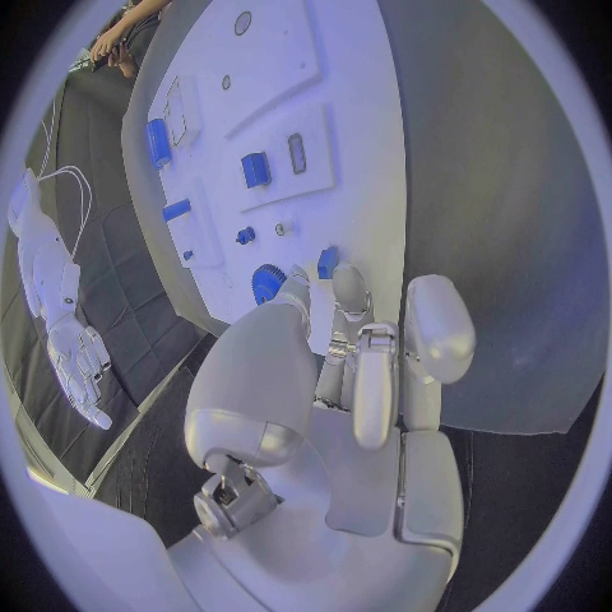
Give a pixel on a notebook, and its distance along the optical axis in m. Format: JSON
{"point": null, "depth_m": null}

So which is further, pixel (449, 244) or pixel (165, 250)? Format: JSON
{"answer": "pixel (165, 250)"}

